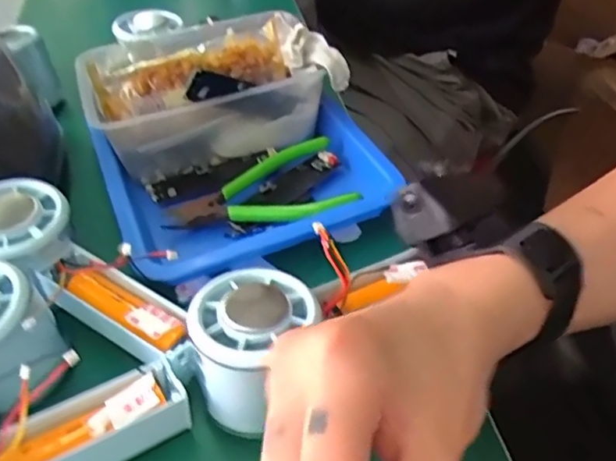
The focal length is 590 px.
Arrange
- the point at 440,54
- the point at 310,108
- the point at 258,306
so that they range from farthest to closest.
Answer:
the point at 440,54, the point at 310,108, the point at 258,306

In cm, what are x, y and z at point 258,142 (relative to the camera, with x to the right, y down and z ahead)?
(-3.5, -6.3, 42.6)

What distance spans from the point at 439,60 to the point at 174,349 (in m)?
0.600

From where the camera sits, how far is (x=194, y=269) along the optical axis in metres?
0.333

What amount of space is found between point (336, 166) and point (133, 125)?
0.139 m

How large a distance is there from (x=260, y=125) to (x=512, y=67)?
0.525 metres

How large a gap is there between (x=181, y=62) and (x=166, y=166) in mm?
71

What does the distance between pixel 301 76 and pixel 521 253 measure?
0.205 m

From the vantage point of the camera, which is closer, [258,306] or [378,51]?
[258,306]

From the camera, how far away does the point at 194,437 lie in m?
0.282

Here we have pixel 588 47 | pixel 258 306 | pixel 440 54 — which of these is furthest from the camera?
pixel 588 47

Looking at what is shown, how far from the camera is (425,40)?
2.544ft

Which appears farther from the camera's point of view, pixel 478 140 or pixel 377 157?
pixel 478 140

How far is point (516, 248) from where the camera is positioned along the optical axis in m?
0.269

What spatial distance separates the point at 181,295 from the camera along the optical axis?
345 millimetres

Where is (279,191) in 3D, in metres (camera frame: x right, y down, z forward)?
(-0.019, -0.026, 0.399)

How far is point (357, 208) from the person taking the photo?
0.360 m

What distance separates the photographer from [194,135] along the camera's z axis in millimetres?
401

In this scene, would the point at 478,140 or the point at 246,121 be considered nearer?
the point at 246,121

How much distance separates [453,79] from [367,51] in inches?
5.02

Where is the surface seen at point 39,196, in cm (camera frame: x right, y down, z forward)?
(-15.1, -1.9, 33.3)

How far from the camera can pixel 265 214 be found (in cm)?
37.3

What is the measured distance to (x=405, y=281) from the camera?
1.008ft
